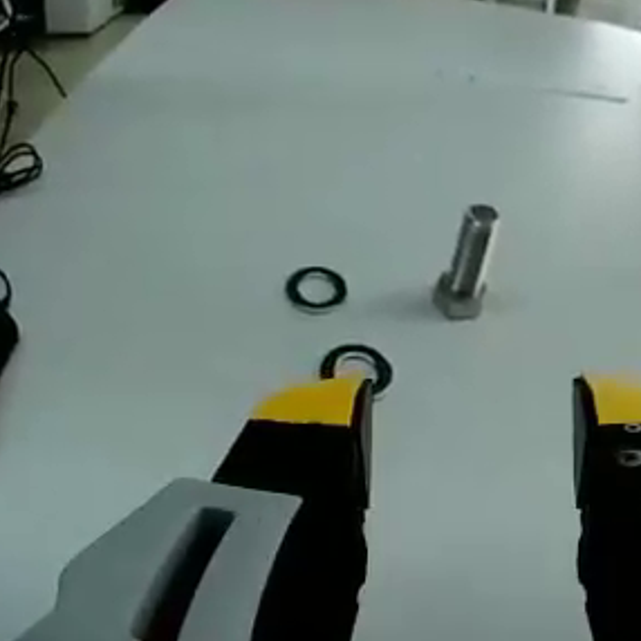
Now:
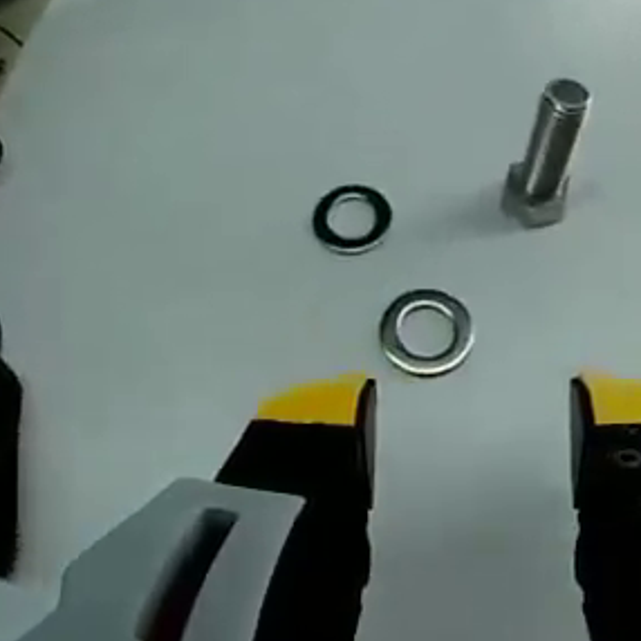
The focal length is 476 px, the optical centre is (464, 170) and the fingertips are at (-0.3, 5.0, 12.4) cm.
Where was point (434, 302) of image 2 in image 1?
[365, 356]
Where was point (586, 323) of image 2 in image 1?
[496, 397]
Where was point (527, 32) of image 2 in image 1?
[482, 182]
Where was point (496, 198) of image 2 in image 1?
[429, 294]
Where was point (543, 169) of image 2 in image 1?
[464, 273]
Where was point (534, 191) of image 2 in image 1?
[458, 290]
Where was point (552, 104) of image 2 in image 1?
[472, 222]
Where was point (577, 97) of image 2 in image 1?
[488, 217]
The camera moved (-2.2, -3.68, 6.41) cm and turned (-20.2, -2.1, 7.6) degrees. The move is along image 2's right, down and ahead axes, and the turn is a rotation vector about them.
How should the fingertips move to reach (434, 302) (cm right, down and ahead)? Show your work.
Match in image 1: (365, 356)
Lens distortion: too large to triangulate
Estimated depth: about 18.7 cm
Right of the camera: about -1.2 cm
Down from the camera: about 5.4 cm
Offset = (right, down, depth) - fingertips = (-1.2, 5.4, 18.7) - (-0.3, 5.0, 12.4) = (-0.9, 0.4, 6.3) cm
Would the fingertips close on that exact spot? no
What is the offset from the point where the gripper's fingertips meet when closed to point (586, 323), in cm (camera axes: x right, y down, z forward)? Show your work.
Match in image 1: (496, 397)
Lens distortion: too large to triangulate
Estimated depth: about 18.7 cm
Right of the camera: about 5.1 cm
Down from the camera: about 6.4 cm
Offset = (right, down, depth) - fingertips = (5.1, 6.4, 18.7) - (-0.3, 5.0, 12.4) = (5.4, 1.4, 6.3) cm
Would the fingertips close on that exact spot? no
